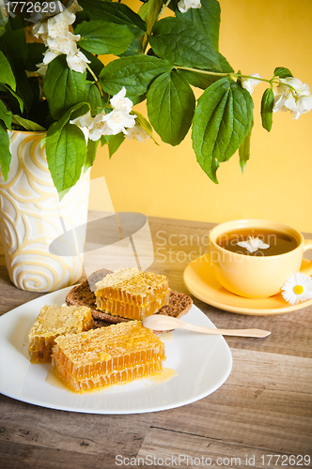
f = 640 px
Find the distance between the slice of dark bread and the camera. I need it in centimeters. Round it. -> 61 centimeters
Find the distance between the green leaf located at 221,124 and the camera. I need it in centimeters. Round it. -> 58 centimeters
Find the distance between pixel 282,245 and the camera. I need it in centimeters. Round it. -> 66 centimeters
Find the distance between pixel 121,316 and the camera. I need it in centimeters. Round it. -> 61 centimeters
